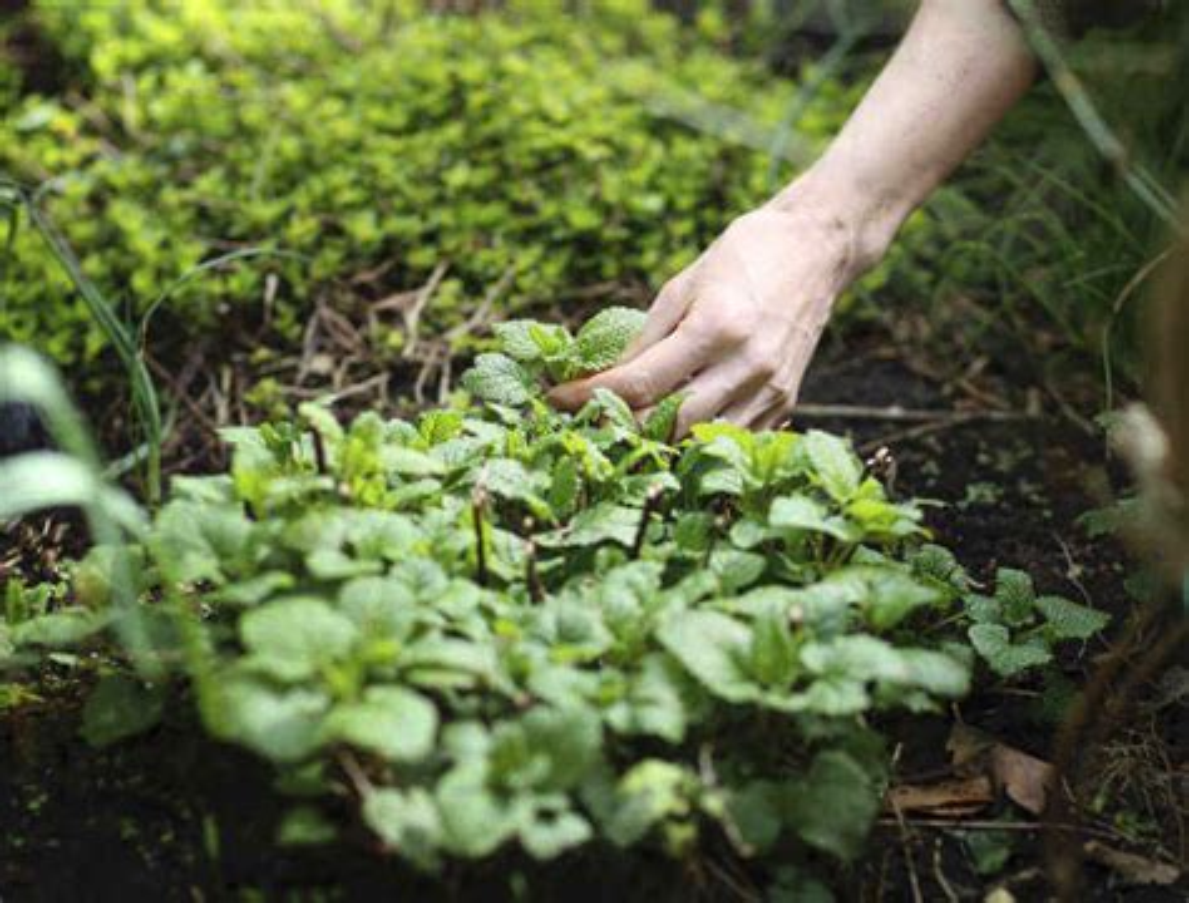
<question>How far would I have to move to get from the serrated leaf seen at (264, 716) to the dry stick seen at (901, 412) in a straight line?
[A] 65.2 cm
[B] 106.8 cm
[C] 174.9 cm</question>
<answer>[A]</answer>
<question>Can you tell me whether the mint leaf seen at (294, 638) or the dry stick seen at (901, 412) is closer to the camera?
[A] the dry stick
[B] the mint leaf</question>
<answer>[B]</answer>
